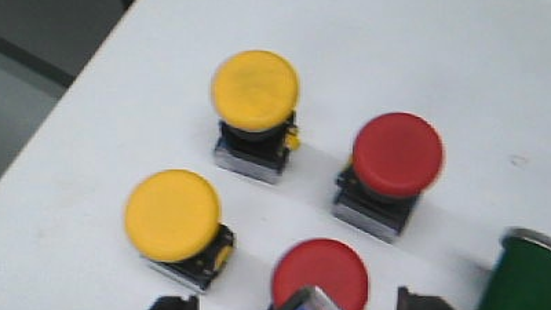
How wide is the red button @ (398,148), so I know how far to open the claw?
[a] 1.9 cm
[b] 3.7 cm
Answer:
[b] 3.7 cm
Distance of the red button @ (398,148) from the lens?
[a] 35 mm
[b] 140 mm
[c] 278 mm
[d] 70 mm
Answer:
[c] 278 mm
